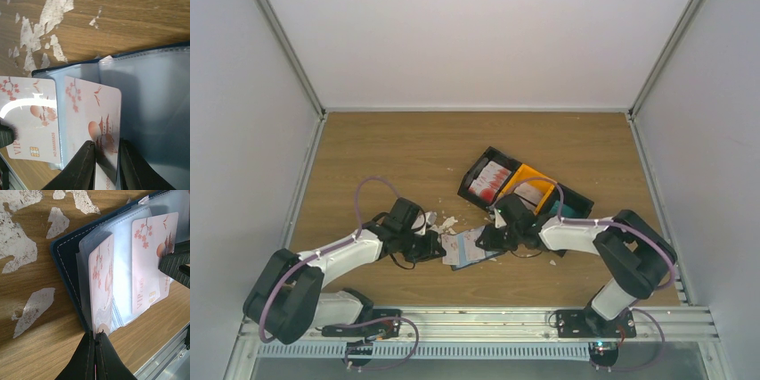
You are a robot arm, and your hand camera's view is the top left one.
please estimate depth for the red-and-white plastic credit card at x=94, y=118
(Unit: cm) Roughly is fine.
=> 9 centimeters
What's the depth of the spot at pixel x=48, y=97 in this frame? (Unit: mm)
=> 132 millimeters
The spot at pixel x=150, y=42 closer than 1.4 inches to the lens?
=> no
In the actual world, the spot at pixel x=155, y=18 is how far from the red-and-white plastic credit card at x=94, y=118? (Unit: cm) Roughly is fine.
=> 6 centimeters
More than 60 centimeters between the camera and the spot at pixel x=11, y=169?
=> no
